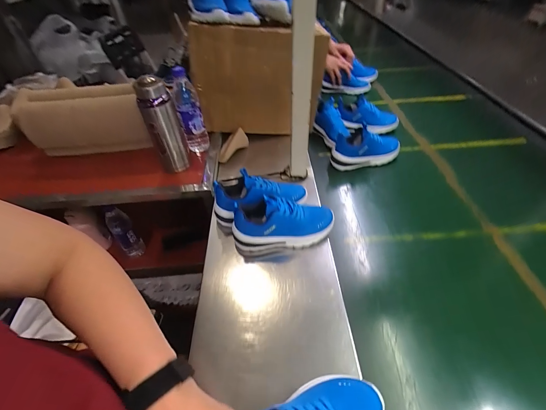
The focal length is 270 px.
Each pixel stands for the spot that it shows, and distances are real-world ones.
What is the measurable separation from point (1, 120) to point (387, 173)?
1216 millimetres

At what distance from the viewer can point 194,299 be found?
1120 mm

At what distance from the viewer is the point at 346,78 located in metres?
1.161

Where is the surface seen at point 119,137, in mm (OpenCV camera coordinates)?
(-460, -201, 819)

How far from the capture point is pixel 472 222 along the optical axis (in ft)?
2.034

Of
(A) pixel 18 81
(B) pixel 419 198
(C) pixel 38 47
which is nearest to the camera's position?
(B) pixel 419 198

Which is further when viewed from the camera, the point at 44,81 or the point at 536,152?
the point at 44,81

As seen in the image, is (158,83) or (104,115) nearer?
(158,83)

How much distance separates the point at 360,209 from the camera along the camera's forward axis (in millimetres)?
702

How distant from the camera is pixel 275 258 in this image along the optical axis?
23.75 inches

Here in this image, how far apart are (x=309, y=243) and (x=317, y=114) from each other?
0.505 m

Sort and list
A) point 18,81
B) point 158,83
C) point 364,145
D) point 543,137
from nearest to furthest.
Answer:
point 158,83, point 364,145, point 543,137, point 18,81

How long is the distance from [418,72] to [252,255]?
3.727 ft

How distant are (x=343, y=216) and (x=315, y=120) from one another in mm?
390

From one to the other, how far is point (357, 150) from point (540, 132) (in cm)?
70.4

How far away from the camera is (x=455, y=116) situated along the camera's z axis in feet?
3.508

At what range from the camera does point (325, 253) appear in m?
0.578

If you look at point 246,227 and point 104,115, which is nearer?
point 246,227

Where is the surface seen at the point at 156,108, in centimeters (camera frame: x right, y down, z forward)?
(-27.1, -22.4, 63.2)

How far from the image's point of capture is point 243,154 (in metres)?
0.890

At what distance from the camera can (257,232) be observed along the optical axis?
0.554 metres

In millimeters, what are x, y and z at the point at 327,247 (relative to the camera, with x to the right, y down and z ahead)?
(115, 91, 579)

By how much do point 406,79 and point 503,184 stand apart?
0.606m
